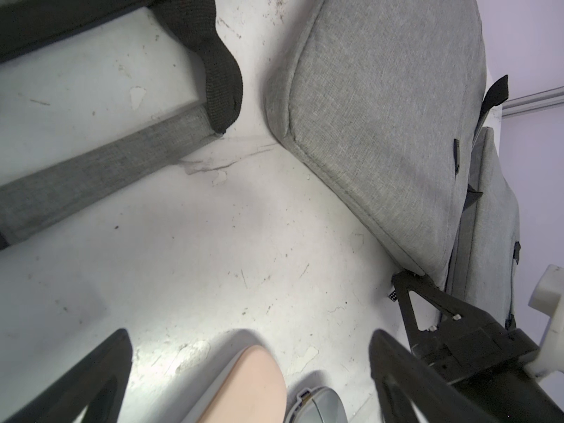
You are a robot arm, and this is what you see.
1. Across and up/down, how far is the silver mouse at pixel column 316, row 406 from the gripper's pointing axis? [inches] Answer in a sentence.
Aligning the claw with the silver mouse at pixel column 316, row 406 in the gripper's own frame takes 1.7 in to the right and 4.2 in down.
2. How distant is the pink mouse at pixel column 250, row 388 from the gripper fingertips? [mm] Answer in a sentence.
The pink mouse at pixel column 250, row 388 lies roughly 54 mm from the fingertips.
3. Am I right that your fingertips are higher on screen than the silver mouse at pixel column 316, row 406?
Yes.
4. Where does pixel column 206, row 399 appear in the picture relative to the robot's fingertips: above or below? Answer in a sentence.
Pixel column 206, row 399 appears below the robot's fingertips in the picture.
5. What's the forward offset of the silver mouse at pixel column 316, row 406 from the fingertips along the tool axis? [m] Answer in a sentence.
The remaining forward travel before the fingers are even with the silver mouse at pixel column 316, row 406 is 0.029 m.
